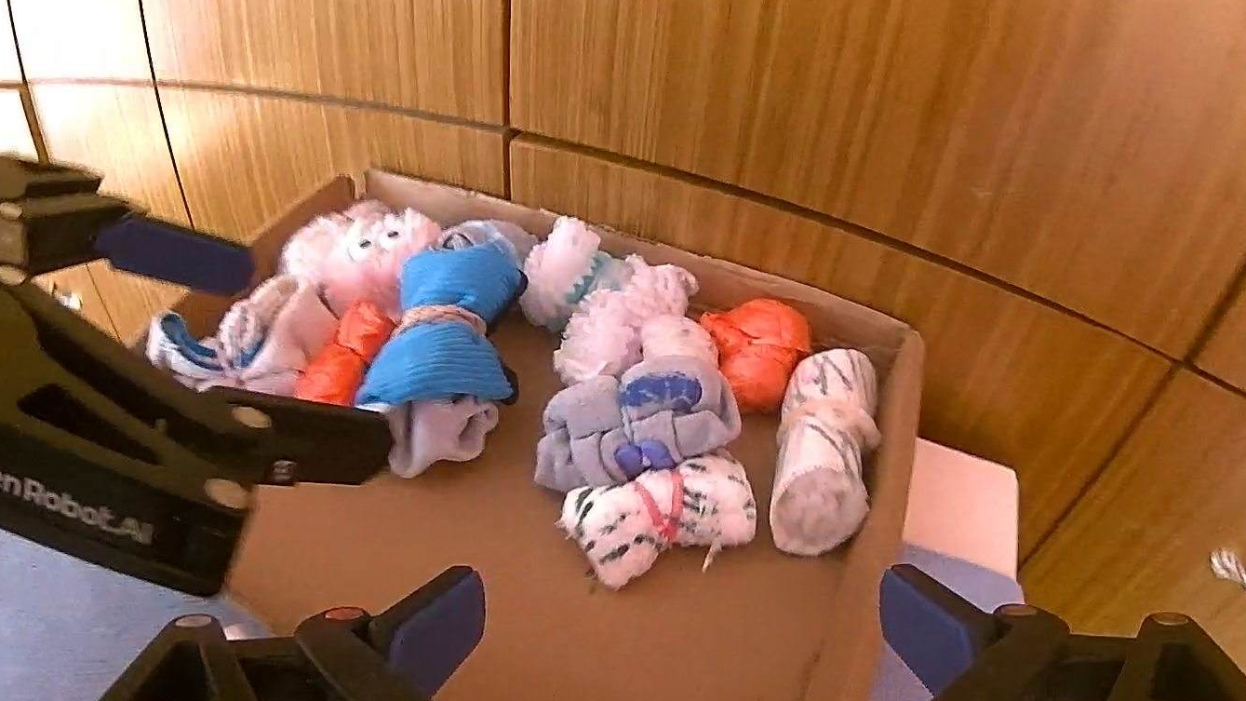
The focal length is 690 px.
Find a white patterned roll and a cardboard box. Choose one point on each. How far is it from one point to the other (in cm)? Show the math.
White patterned roll: at (818, 505), depth ≈ 24.5 cm
Cardboard box: at (745, 660), depth ≈ 23.0 cm
Gap in the image plane ≈ 5.9 cm
Depth gap = 24.5 − 23.0 = 1.5 cm
Distance = √(gap in the image plane² + depth gap²) = √(5.9² + 1.5²) = 6.1 cm
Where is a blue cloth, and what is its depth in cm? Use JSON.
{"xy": [425, 362], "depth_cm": 24.0}
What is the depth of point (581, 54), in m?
0.267
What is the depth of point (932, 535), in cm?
27.9
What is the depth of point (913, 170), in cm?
25.2
